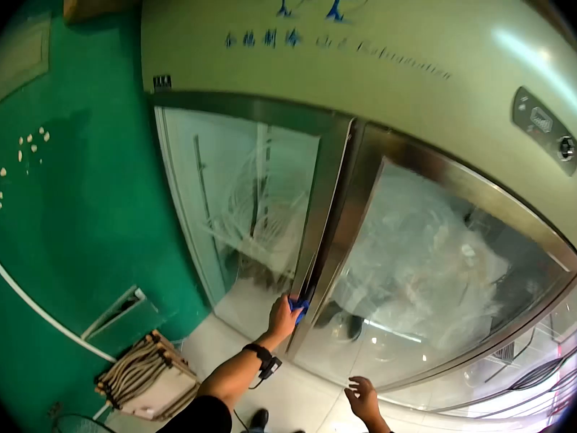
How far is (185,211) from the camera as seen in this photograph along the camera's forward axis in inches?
30.53

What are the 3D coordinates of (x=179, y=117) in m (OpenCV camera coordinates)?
(-0.336, -0.311, 0.581)

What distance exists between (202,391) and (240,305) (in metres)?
1.061

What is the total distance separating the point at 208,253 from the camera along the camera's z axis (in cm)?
100.1

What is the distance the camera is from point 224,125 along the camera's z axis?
2.390ft

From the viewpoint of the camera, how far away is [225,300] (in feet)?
4.322

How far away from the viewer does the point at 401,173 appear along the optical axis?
0.477 m

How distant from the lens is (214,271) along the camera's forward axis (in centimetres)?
110.4

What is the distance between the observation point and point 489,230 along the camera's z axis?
158.3 cm

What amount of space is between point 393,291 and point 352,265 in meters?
0.148

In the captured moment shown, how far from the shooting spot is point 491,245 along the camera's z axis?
5.579 feet

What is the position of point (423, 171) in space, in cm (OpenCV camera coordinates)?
(19.2, -6.4, 26.9)

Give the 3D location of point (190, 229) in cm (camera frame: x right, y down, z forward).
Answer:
(-39.2, 5.2, 83.0)

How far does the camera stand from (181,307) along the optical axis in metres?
1.049
